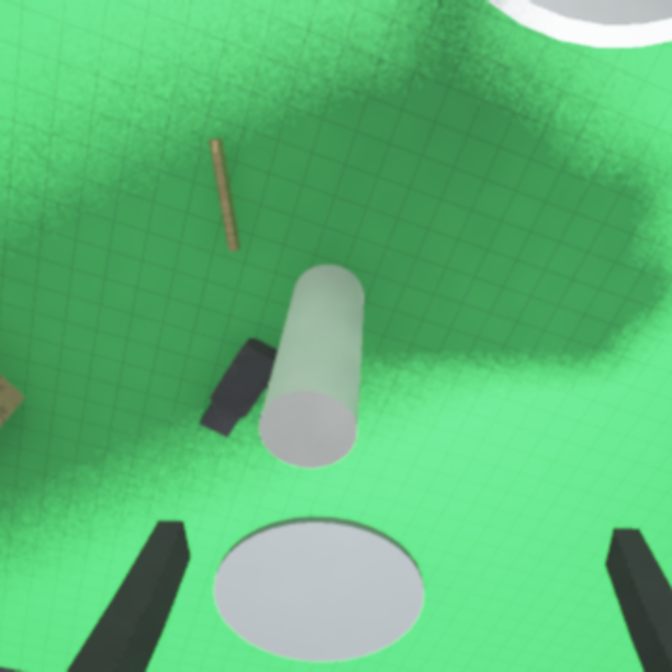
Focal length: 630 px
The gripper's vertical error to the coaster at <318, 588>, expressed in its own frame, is 12.0 cm down.
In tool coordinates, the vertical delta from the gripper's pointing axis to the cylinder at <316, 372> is 3.6 cm up.
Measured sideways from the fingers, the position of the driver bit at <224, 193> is 5.4 cm left.
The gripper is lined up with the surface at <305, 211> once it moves 3.1 cm left and 5.6 cm up.
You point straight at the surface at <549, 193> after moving 4.7 cm right and 6.2 cm up.
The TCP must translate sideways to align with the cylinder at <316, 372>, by 2.0 cm left.
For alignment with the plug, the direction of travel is left.
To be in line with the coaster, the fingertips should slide 3.7 cm left.
